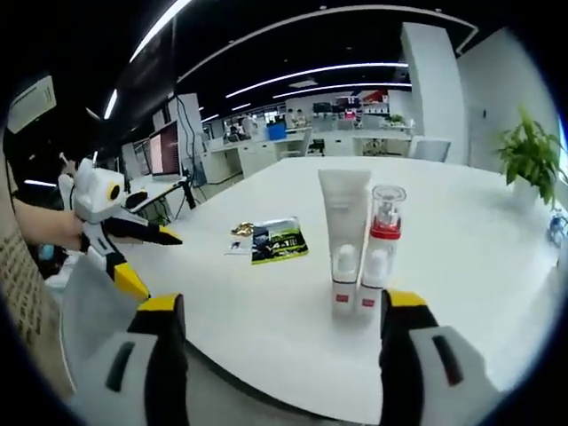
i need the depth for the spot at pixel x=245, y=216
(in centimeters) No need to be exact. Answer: 56 centimeters
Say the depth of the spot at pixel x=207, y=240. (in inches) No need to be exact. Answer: 19 inches
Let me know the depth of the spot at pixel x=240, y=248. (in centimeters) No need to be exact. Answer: 42 centimeters
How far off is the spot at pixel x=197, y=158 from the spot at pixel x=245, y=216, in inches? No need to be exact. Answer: 150 inches
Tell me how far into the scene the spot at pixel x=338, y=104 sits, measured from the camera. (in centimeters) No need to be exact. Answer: 427 centimeters
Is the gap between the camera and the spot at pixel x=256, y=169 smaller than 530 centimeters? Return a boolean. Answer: True
